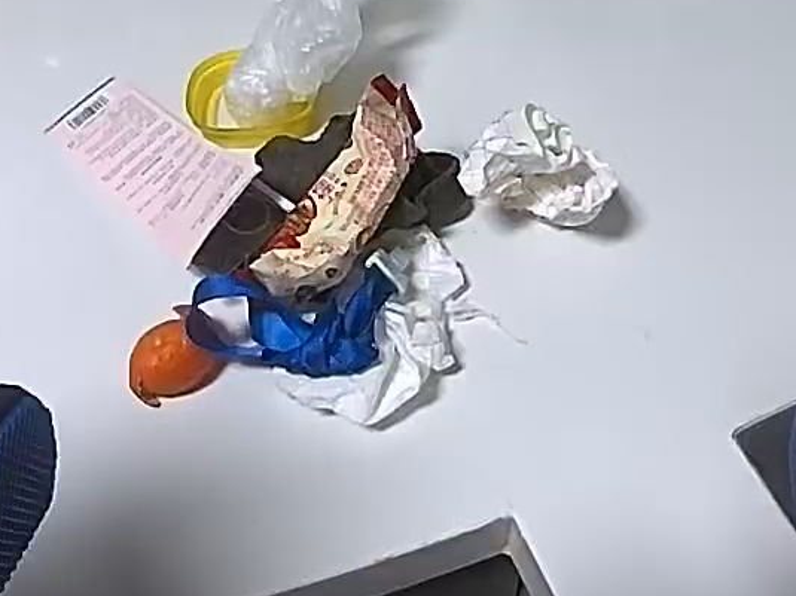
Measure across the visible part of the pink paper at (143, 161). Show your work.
True size: about 5.2 cm
Edge pixels: (116, 197), (179, 117)
Apparent size = sqrt((179 - 116)^2 + (197 - 117)^2) = 102 px
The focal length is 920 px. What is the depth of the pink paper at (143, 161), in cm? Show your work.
Depth = focal length * true size / apparent size = 920 * 5.2 / 102 = 46.9 cm
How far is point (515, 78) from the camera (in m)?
0.517
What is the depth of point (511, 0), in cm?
57.8
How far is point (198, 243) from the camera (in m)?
0.371
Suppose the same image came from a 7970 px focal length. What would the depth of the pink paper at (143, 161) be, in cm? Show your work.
Depth = focal length * true size / apparent size = 7970 * 5.2 / 102 = 406.3 cm
